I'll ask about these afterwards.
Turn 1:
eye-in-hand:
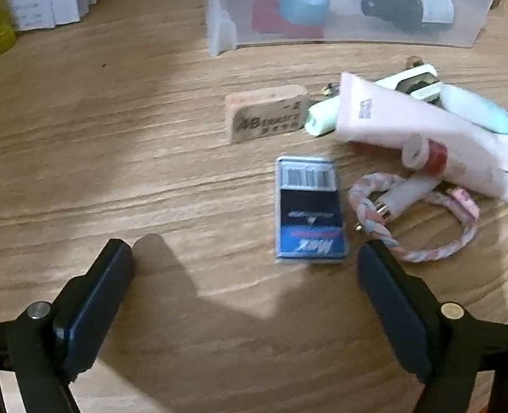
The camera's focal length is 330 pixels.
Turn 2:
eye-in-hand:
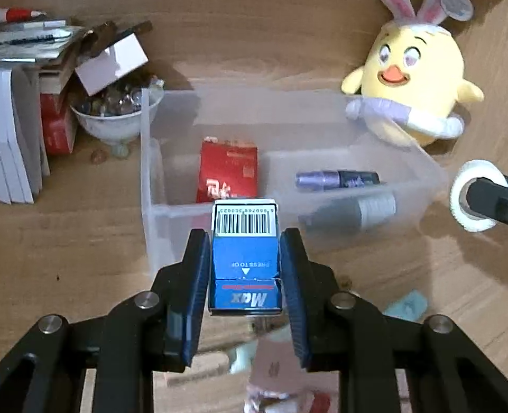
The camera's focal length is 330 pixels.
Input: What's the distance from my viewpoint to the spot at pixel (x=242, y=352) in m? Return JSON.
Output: {"result_m": 0.19}
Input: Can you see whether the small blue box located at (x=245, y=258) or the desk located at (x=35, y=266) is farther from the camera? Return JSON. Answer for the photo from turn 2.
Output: {"result": "desk"}
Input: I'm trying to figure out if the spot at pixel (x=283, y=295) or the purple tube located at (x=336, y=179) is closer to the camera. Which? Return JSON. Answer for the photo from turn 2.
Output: {"result": "spot at pixel (x=283, y=295)"}
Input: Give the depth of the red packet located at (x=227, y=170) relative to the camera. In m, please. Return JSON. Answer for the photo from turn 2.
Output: {"result_m": 0.30}
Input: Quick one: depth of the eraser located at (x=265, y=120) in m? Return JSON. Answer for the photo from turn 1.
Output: {"result_m": 0.15}
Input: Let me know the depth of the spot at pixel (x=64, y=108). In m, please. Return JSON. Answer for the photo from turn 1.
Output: {"result_m": 0.17}
